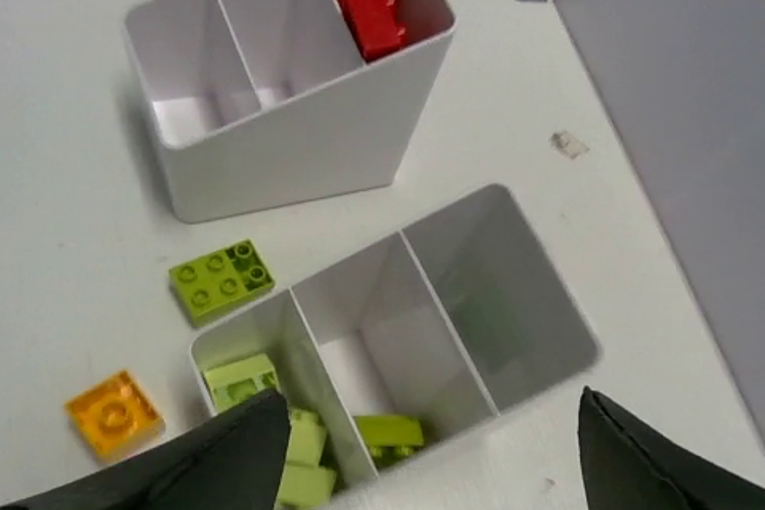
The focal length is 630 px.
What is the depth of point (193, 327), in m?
0.35
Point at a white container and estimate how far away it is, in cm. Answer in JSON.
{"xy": [270, 112], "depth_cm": 30.6}
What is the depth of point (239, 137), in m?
0.31
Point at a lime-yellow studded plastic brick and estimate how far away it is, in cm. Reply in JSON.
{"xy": [223, 279], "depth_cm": 33.9}
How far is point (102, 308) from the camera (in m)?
0.34
